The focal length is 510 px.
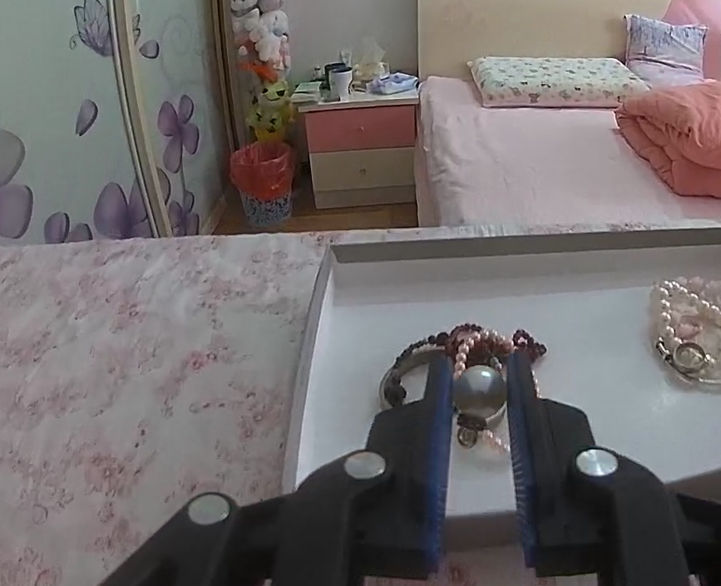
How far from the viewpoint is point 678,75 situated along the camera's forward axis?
171.0 cm

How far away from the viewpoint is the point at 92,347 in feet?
1.10

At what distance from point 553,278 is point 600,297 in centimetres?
3.6

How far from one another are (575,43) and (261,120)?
1.39 metres

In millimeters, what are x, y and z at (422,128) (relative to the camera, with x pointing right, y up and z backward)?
(207, 574, -1715)

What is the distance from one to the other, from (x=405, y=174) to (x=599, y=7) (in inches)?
44.77

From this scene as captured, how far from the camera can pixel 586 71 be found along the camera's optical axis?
5.613ft

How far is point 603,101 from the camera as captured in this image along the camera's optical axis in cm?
161.7

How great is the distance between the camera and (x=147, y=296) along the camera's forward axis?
384 millimetres

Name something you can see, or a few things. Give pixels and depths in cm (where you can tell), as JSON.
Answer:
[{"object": "pink nightstand", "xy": [362, 141], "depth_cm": 193.8}, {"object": "pink floral cloth", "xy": [66, 366], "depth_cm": 32.1}, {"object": "pearl earring", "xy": [480, 392], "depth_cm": 12.3}, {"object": "ring", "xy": [688, 357]}]

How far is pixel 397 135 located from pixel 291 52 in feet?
2.20

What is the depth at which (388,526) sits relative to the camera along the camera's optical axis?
7.1 cm

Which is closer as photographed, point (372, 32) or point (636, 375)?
point (636, 375)

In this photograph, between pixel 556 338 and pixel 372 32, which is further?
pixel 372 32

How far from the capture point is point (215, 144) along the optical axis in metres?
2.09

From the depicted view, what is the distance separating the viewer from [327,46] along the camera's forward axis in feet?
6.76

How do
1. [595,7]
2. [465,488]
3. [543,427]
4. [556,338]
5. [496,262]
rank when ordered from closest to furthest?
[543,427] → [465,488] → [556,338] → [496,262] → [595,7]

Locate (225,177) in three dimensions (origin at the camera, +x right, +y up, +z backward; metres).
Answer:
(-0.624, 0.500, -2.223)
